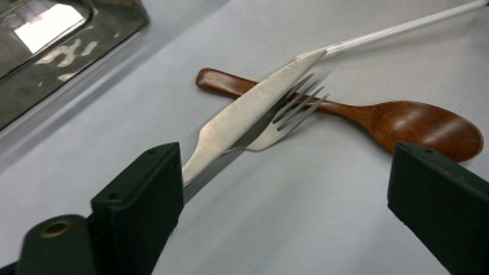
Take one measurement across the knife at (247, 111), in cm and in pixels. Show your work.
Real size ~ 1.8 cm
Edge pixels: (237, 99), (256, 121)
Size in pixels = sqrt((256 - 237)**2 + (121 - 99)**2) = 29 px
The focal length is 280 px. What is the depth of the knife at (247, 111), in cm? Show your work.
Depth = focal length * real size / size in pixels = 280 * 1.8 / 29 = 17.4 cm
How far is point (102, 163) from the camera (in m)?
0.180
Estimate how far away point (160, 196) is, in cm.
8.1
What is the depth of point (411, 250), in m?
0.163
